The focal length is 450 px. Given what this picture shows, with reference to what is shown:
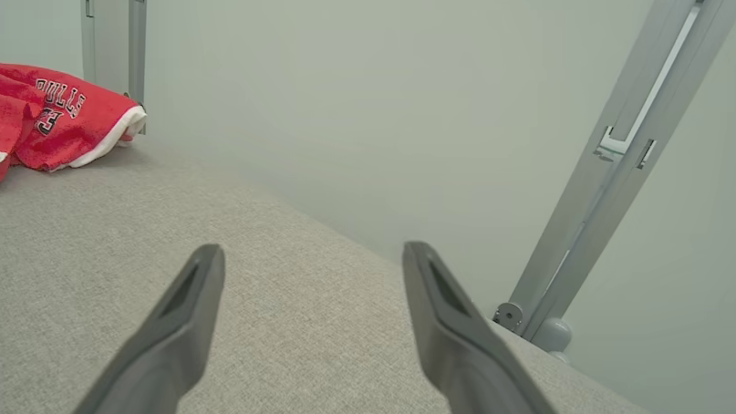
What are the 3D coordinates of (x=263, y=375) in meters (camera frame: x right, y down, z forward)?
(-0.060, 0.098, 0.253)

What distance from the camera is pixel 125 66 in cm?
106.5

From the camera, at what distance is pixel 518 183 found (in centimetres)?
64.2

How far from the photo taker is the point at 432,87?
2.223 feet

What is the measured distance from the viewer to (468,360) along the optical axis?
78 millimetres

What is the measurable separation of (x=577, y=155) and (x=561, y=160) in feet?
0.062

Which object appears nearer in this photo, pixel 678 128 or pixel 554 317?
pixel 678 128

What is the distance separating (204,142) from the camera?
986mm

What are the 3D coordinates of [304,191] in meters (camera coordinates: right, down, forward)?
(-0.121, -0.030, 0.850)

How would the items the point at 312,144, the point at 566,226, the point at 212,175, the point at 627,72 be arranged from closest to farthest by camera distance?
the point at 212,175
the point at 627,72
the point at 566,226
the point at 312,144

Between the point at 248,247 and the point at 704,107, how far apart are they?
0.505m

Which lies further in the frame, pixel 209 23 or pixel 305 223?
pixel 209 23

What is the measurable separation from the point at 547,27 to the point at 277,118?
1.539 ft

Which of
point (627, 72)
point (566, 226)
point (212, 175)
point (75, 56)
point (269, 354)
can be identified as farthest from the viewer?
point (75, 56)

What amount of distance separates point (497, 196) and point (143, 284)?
49.9 centimetres

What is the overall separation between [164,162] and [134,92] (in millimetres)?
720

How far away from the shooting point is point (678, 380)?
59.9cm

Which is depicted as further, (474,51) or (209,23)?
(209,23)

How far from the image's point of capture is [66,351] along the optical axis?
229mm

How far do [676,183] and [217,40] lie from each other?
79.7cm

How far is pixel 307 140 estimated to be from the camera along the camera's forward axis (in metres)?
0.820

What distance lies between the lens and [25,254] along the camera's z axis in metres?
0.289

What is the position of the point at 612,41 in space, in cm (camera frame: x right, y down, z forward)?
(27.4, -18.7, 55.8)
